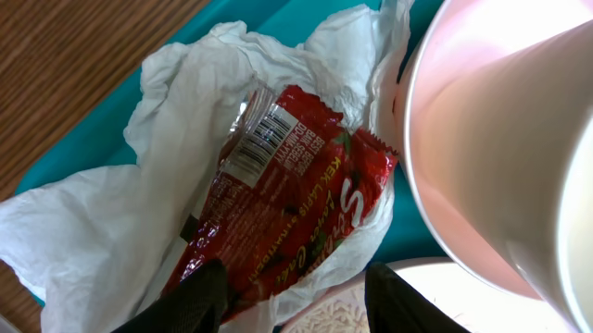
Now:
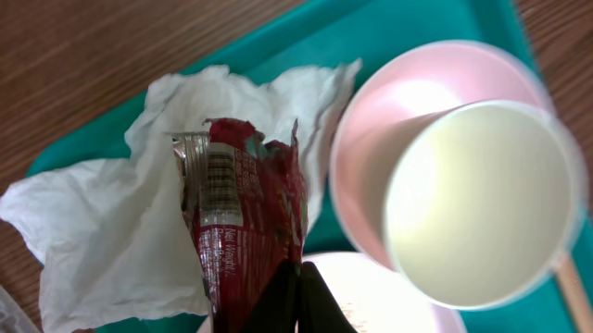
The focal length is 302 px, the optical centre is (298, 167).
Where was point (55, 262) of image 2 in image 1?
[58, 298]
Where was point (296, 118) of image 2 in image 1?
[348, 85]
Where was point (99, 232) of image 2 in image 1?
[108, 260]
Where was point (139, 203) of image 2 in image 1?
[151, 220]
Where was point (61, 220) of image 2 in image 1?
[62, 249]
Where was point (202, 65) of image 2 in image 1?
[209, 25]
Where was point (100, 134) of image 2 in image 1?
[95, 136]
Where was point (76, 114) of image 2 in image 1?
[69, 114]
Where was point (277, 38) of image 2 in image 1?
out of view
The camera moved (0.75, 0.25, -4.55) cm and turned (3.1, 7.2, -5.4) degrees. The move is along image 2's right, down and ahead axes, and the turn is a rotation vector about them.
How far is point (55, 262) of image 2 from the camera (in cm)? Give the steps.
Same point in image 1: (58, 298)
Lens distortion: small
With the camera's turn undone = (58, 298) rotated by (-3.1, -7.2, 5.4) degrees = (-33, 307)
Parallax in x = -33 - 55 = -88 px
Pixels from centre = -33 - 298 = -331 px
Depth = (focal length * move right - pixels from centre * move ahead) / parallax = (302 * 0.75 - (-331) * (-4.55)) / (-88) = (226.5 - 1506.05) / (-88) = -1279.55 / (-88) = 14.5 cm
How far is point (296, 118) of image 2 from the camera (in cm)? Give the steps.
Same point in image 1: (348, 85)
Lens distortion: small
With the camera's turn undone = (348, 85) rotated by (-3.1, -7.2, 5.4) degrees = (316, 106)
Parallax in x = 316 - 296 = 20 px
Pixels from centre = 316 - 298 = 18 px
Depth = (focal length * move right - pixels from centre * move ahead) / parallax = (302 * 0.75 - 18 * (-4.55)) / 20 = (226.5 - (-81.9)) / 20 = 308.4 / 20 = 15.4 cm
